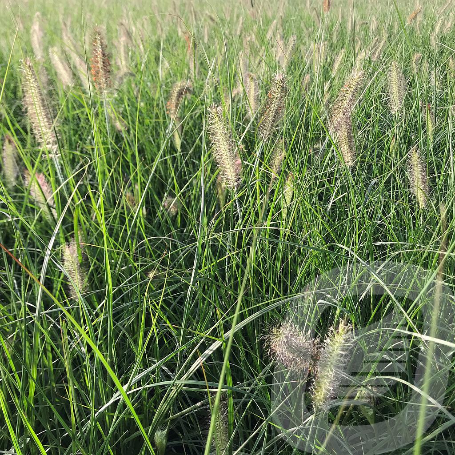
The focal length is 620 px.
<question>Please tell me the depth of the fuzzy grass tassel near column 332, row 365 as seen from the camera.</question>
<answer>Its depth is about 60.8 cm.</answer>
<question>how long is the fuzzy grass tassel near column 332, row 365</question>
<answer>Around 9.0 cm long.</answer>
